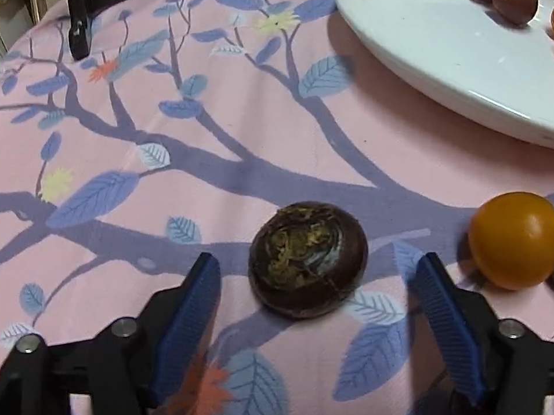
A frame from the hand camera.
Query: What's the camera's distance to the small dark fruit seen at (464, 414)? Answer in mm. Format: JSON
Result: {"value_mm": 89}
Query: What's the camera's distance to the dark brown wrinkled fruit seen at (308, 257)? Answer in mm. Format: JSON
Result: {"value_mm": 107}
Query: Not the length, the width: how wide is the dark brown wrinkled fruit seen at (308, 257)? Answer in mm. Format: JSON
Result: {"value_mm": 37}
